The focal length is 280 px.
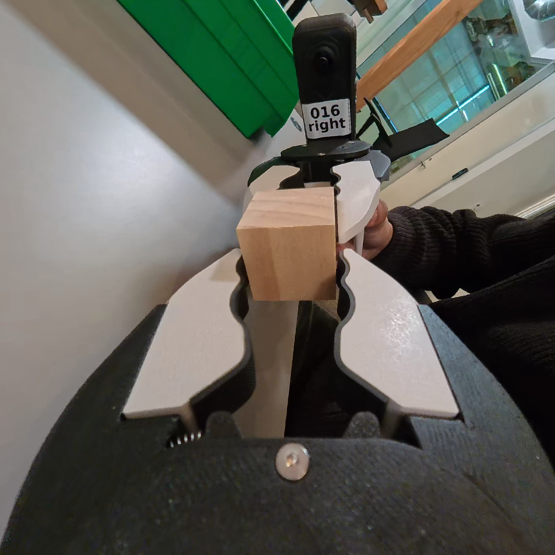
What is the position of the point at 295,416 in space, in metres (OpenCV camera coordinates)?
(0.019, 0.124, 0.250)

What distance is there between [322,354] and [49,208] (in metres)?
0.295

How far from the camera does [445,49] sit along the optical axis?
4.319 m

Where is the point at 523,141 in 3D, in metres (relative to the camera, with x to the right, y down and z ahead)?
(2.257, -1.237, 2.337)

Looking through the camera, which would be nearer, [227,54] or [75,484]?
[75,484]

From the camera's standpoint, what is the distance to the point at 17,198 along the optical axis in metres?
0.137

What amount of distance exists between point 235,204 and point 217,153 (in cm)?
6.2

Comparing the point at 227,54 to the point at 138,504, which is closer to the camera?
the point at 138,504

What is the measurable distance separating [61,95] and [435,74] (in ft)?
20.408

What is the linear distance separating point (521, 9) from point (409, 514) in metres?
4.871

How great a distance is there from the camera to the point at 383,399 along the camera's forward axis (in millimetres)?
62

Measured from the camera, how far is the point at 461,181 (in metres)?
2.627

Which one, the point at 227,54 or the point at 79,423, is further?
the point at 227,54

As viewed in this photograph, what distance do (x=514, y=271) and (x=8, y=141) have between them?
443 millimetres

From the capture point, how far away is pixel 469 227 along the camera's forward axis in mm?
339

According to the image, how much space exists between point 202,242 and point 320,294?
117 millimetres

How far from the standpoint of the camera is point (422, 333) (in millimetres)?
77

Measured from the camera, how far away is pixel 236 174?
292 millimetres

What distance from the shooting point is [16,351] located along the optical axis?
11.2 cm

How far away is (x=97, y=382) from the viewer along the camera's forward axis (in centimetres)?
7.2

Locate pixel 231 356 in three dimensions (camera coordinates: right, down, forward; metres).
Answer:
(-0.012, 0.021, 0.076)
